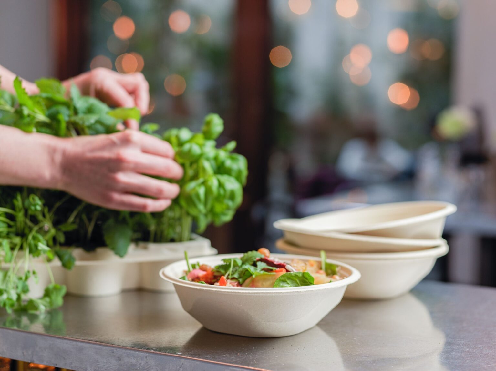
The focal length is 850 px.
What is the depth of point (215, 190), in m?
0.935
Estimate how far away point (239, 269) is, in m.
0.826
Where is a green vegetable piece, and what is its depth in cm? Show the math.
Location: (294, 280)
Edges: (274, 282), (313, 278)
Apparent size = √((313 − 274)² + (282 − 278)²) = 39 px
Real size ≈ 3.6 cm
Depth = focal length × real size / apparent size = 850 × 3.6 / 39 = 78.5 cm
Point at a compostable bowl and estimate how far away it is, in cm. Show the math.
Location: (258, 301)
Edges: (179, 298), (336, 304)
Apparent size = √((336 − 179)² + (304 − 298)²) = 157 px
Real size ≈ 14.8 cm
Depth = focal length × real size / apparent size = 850 × 14.8 / 157 = 80.1 cm
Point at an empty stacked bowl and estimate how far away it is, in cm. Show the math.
Location: (375, 242)
Edges: (278, 241), (446, 244)
Apparent size = √((446 − 278)² + (244 − 241)²) = 168 px
Real size ≈ 19.0 cm
Depth = focal length × real size / apparent size = 850 × 19.0 / 168 = 96.1 cm
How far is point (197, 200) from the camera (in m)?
0.936
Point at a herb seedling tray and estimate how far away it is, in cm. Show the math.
Location: (118, 269)
Edges: (29, 284), (217, 251)
Apparent size = √((217 − 29)² + (284 − 251)²) = 191 px
Real size ≈ 22.0 cm
Depth = focal length × real size / apparent size = 850 × 22.0 / 191 = 97.9 cm
